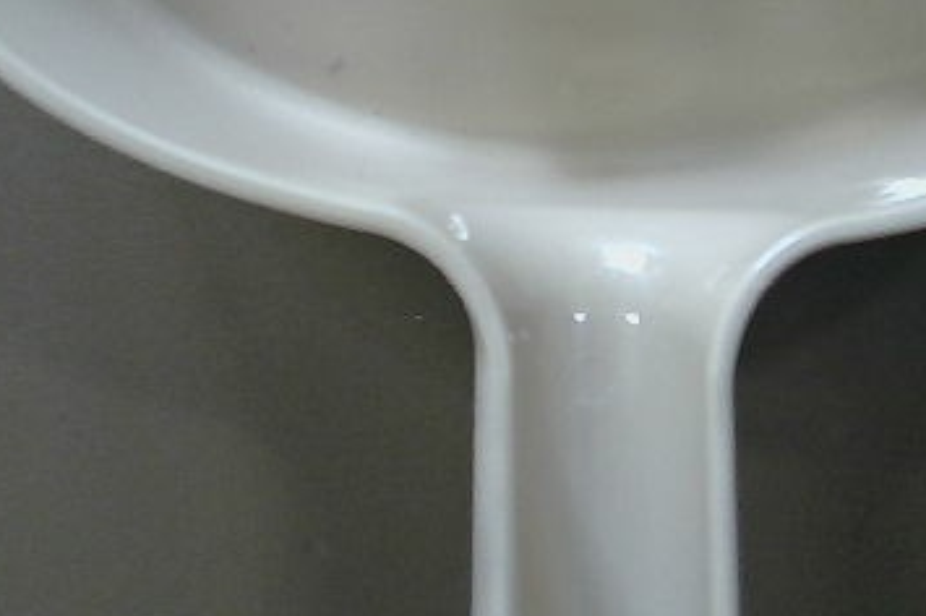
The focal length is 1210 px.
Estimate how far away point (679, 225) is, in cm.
15.4
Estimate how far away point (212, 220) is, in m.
0.212
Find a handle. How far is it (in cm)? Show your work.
Location: (609, 327)
Opposite edges: (476, 502), (734, 502)
Span in the image = 734 - 476 = 258 px
Actual span ≈ 3.0 cm
Depth = focal length * actual span / span in the image = 1210 * 3.0 / 258 = 14.1 cm
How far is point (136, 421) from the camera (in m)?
0.212
